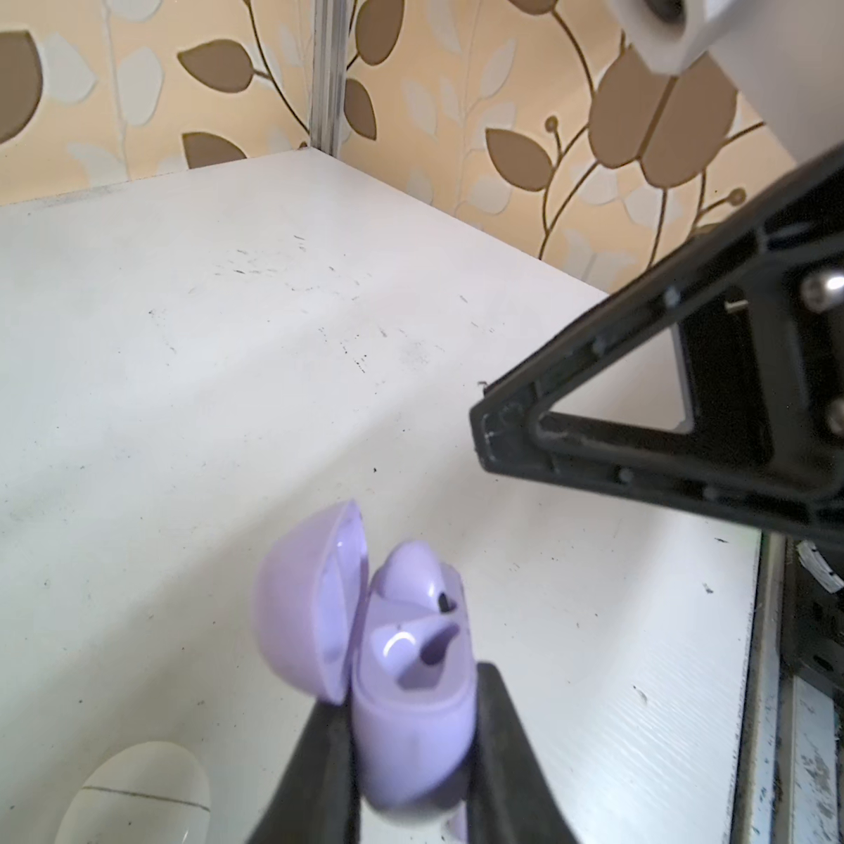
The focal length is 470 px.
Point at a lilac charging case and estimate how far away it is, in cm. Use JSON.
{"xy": [375, 640], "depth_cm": 8.2}
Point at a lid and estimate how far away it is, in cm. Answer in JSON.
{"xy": [314, 567], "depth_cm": 8.4}
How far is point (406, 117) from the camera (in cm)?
70.3
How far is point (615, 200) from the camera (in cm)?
59.4
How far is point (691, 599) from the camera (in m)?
0.299
